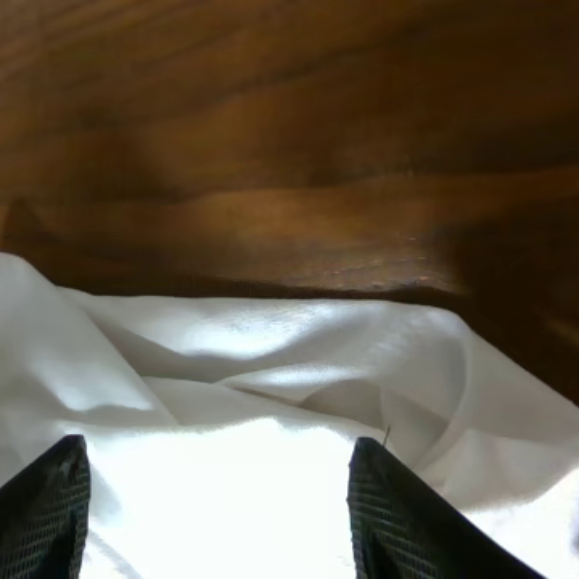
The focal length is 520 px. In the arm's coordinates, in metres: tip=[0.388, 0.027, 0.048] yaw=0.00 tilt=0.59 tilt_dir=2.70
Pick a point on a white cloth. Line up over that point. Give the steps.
White cloth: pixel (126, 362)
Going straight down, the gripper lands at: (323, 387)
Gap right in the picture: about -0.060 m
Gap up in the picture: about -0.001 m
Picture right, in the arm's axes = (cos(yaw), sin(yaw)) = (cos(0.00), sin(0.00)) = (1.000, 0.000)
Picture up, in the arm's axes = (-sin(yaw), cos(yaw)) = (0.000, 1.000)
Move = gap right * picture right + gap up * picture up = -0.060 * (1.000, 0.000) + (-0.001) * (0.000, 1.000) = (-0.060, -0.001) m
Target = tip + move = (0.388, 0.027) + (-0.060, -0.001) = (0.328, 0.026) m
Length of the move = sqrt((-0.060)^2 + (-0.001)^2) = 0.060 m
Already lined up (within 0.02 m)? 0.060 >= 0.02, so no
